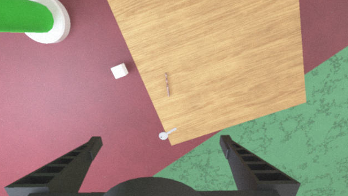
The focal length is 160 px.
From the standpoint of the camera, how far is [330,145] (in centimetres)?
121.1

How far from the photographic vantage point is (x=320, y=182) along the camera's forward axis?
134.2 cm

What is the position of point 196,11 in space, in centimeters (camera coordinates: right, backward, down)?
(4.6, -32.2, -17.5)

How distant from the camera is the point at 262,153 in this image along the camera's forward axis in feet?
3.989

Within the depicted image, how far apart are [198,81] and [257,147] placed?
3.528ft

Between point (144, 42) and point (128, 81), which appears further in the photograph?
point (128, 81)

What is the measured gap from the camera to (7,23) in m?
0.216

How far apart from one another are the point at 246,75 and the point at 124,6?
0.302 meters

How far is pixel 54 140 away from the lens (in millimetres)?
417

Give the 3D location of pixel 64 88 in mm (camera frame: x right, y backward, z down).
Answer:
(-254, -369, -22)

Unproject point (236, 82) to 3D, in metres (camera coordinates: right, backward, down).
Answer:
(0.149, -0.377, -0.037)

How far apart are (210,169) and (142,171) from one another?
944 millimetres

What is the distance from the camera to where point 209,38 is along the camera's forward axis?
1.117 ft

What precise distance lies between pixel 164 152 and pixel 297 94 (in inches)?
14.58

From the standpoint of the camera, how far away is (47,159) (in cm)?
43.7

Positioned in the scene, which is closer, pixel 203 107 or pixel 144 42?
pixel 144 42

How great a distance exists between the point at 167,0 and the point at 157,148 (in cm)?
35.2

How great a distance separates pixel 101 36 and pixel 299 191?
73.04 inches

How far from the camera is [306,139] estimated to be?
1182 mm

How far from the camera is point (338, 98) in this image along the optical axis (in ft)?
3.520

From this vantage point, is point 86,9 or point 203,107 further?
point 203,107
